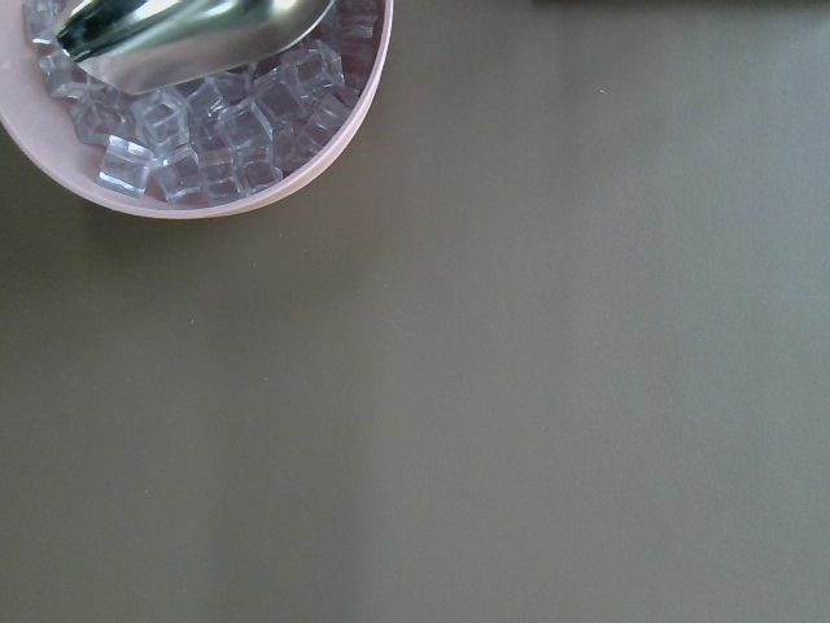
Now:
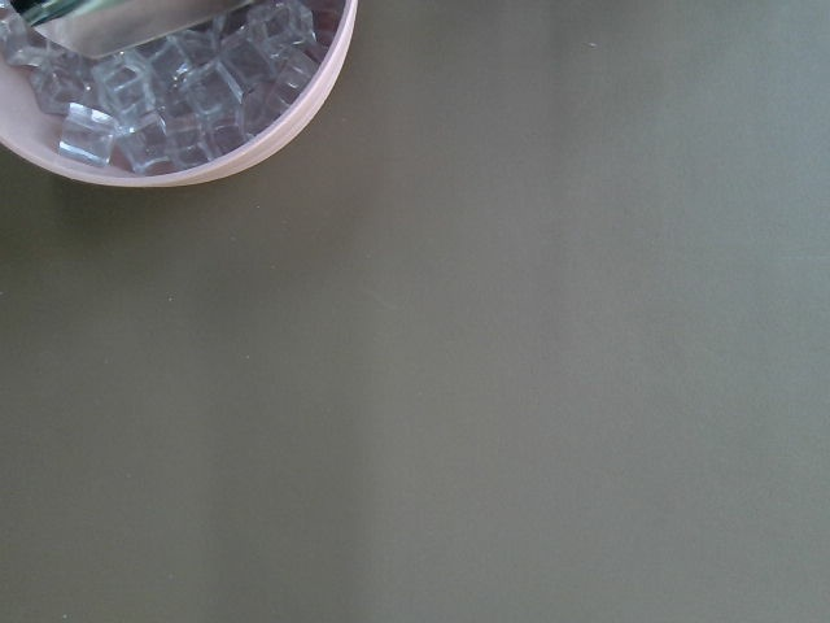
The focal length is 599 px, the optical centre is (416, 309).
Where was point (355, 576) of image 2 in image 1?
[364, 596]
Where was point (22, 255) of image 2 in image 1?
[49, 275]
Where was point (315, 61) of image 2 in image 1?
[343, 104]
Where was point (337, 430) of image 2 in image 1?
[350, 452]
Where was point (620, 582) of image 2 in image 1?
[620, 605]
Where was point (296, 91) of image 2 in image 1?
[325, 134]
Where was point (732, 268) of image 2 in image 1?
[730, 305]
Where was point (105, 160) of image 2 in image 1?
[141, 190]
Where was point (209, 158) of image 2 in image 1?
[238, 190]
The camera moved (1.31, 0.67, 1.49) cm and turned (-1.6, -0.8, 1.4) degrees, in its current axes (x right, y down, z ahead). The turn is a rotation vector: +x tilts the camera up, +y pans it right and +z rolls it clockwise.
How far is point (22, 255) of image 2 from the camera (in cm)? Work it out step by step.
Same point in image 1: (49, 275)
Lens distortion: small
With the camera's turn undone = (49, 275) rotated by (1.6, 0.8, -1.4) degrees = (59, 267)
Shift in x = 59 - 22 = 37 px
Pixels from centre = 59 - 416 = -357 px
Depth = (focal length * move right - pixels from centre * move ahead) / shift = (599 * 1.31 - (-357) * 1.49) / 37 = (784.69 - (-531.93)) / 37 = 1316.62 / 37 = 35.6 cm
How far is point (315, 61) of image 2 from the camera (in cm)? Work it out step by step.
Same point in image 1: (343, 104)
Lens distortion: small
With the camera's turn undone = (343, 104) rotated by (1.6, 0.8, -1.4) degrees = (346, 87)
Shift in x = 346 - 315 = 31 px
Pixels from centre = 346 - 416 = -70 px
Depth = (focal length * move right - pixels from centre * move ahead) / shift = (599 * 1.31 - (-70) * 1.49) / 31 = (784.69 - (-104.3)) / 31 = 888.99 / 31 = 28.7 cm
